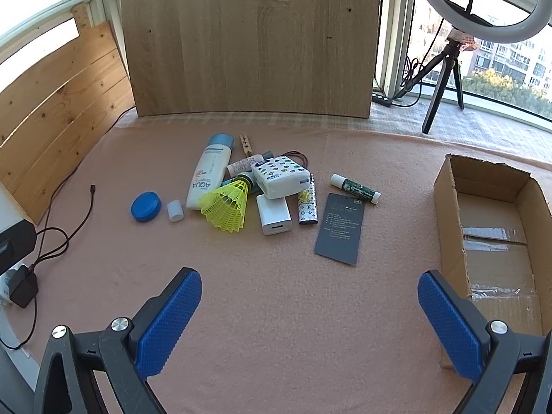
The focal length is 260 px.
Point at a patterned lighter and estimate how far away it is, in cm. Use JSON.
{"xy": [308, 216], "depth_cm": 30.7}
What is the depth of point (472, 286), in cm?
24.1
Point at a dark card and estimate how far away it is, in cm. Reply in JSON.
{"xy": [338, 238], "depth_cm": 29.6}
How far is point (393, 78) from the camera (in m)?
0.49
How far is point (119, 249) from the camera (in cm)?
28.2
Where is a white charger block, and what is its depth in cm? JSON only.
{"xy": [274, 210], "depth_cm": 30.0}
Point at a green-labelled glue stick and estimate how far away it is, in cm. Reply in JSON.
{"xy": [345, 184], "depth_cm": 33.7}
